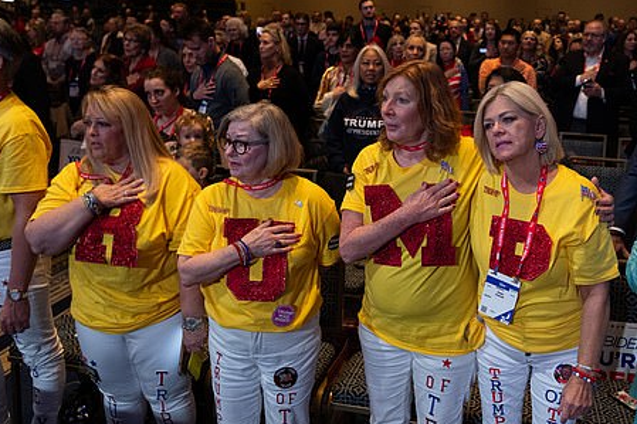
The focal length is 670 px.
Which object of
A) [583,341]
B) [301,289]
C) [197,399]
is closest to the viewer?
[583,341]

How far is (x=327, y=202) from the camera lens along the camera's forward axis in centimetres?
213

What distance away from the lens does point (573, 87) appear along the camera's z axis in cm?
527

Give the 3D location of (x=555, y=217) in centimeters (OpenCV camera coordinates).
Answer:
(63, 2, 176)

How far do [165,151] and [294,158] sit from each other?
49 centimetres

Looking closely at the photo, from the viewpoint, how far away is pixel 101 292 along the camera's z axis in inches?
86.8

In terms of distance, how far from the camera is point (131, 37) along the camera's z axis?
514 cm

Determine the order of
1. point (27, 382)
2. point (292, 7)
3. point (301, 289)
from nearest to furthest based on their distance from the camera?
point (301, 289), point (27, 382), point (292, 7)

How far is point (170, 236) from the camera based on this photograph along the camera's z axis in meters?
2.20

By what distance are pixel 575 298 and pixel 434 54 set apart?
174 inches

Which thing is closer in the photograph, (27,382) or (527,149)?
(527,149)

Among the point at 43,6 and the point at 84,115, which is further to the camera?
the point at 43,6

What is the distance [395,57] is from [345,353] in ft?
10.8

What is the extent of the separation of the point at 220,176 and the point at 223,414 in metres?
1.61

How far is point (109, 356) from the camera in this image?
7.38 ft

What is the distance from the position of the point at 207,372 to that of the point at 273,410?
0.73m

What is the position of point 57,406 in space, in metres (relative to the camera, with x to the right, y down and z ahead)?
(-0.98, 0.73, 2.63)

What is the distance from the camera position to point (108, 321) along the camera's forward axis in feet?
7.22

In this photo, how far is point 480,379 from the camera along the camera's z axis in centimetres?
197

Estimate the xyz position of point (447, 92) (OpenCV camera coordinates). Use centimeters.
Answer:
(39, -36, 199)

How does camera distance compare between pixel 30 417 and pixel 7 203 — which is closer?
pixel 7 203

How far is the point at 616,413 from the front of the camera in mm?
2307

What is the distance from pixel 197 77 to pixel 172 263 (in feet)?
9.25
